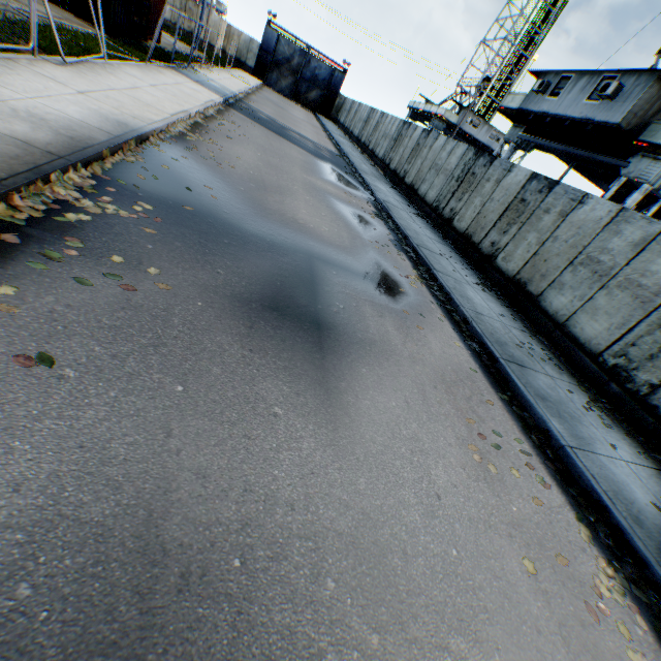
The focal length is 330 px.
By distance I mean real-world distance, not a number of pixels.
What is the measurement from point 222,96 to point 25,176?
1610 centimetres

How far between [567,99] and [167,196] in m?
18.4

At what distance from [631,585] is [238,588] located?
4297 millimetres

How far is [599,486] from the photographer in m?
4.43

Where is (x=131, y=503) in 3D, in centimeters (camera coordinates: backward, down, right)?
(-211, 110, -127)

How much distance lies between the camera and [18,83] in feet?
19.6

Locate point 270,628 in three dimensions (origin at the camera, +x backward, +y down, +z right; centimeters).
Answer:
(-195, 176, -36)

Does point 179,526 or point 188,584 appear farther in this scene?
point 179,526

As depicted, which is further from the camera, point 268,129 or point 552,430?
point 268,129

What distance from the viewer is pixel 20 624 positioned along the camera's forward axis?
1.55m

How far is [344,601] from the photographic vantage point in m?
2.23

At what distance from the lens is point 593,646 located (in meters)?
2.81

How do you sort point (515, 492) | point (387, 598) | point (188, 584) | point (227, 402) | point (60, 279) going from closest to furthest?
point (188, 584) < point (387, 598) < point (227, 402) < point (60, 279) < point (515, 492)

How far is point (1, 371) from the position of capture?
92.7 inches

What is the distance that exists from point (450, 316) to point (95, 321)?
667 centimetres

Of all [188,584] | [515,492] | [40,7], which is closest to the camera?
[188,584]

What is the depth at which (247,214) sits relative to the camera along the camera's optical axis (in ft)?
22.0

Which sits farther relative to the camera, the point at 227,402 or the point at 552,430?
the point at 552,430

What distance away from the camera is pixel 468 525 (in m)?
3.20

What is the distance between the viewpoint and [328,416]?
346 cm

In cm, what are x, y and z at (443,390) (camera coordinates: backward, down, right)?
(-490, 90, 168)

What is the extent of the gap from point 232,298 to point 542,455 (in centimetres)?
489

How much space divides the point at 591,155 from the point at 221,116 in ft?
52.8
